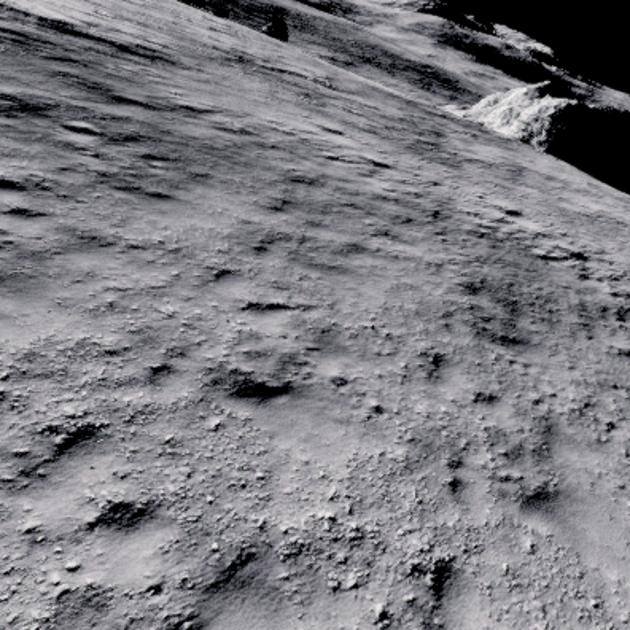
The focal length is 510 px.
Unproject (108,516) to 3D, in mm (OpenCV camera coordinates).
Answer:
(-1892, 1850, 5142)

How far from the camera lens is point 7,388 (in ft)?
19.5

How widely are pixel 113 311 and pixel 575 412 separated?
26.2 ft

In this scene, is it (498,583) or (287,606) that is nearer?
(287,606)

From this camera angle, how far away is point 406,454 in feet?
22.9

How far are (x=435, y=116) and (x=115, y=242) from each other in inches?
1073

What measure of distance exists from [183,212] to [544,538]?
847 cm

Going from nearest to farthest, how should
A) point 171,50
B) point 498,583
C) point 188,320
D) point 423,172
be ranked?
point 498,583 < point 188,320 < point 423,172 < point 171,50

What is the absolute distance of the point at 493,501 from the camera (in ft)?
22.1

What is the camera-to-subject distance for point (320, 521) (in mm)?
5755

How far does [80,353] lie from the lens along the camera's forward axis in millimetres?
6667

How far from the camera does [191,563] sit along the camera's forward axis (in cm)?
501

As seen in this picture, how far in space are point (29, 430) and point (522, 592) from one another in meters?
5.56

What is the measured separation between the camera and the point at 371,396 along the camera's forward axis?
304 inches

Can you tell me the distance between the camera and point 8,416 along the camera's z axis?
568 centimetres

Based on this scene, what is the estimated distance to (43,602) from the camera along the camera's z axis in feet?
14.6

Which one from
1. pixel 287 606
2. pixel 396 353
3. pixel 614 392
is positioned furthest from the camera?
pixel 614 392

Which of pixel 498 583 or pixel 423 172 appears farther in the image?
pixel 423 172

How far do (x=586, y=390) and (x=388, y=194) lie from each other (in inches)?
338

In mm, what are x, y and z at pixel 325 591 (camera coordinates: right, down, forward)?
(131, 2622, 5150)

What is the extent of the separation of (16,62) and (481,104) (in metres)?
46.2

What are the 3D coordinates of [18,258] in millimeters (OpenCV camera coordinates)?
(-4260, -864, 7766)

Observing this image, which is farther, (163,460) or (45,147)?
(45,147)
